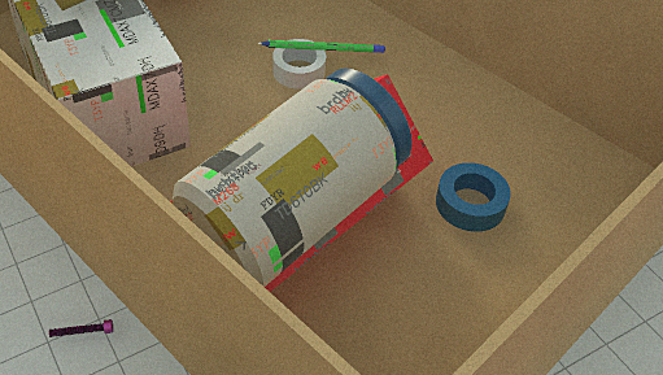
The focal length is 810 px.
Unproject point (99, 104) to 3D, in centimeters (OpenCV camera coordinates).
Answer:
(-17.3, -6.2, 59.1)

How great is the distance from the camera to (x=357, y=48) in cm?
74.1

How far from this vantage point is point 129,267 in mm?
517

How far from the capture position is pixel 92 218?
51.9 cm

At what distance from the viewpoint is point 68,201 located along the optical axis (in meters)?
0.541

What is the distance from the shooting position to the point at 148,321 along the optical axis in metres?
0.550

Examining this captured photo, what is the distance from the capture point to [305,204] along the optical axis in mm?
454

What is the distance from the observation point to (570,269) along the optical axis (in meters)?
0.408

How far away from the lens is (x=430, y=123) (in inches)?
27.86

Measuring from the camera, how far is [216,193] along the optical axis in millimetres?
438
